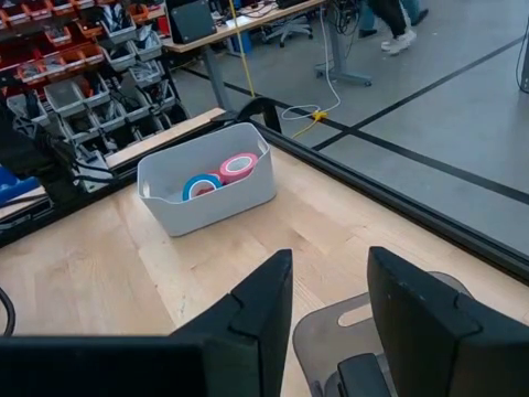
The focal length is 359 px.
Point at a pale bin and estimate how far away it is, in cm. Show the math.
Position in the image: (205, 198)
Opposite edges: (144, 202), (270, 157)
Apparent span = √((270 - 144)² + (202 - 157)²) = 134 px
Physical span ≈ 18.1 cm
Distance = focal length × physical span / apparent span = 359 × 18.1 / 134 = 48.5 cm
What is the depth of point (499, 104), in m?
2.36
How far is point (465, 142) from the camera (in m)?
2.09
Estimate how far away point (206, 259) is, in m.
0.48
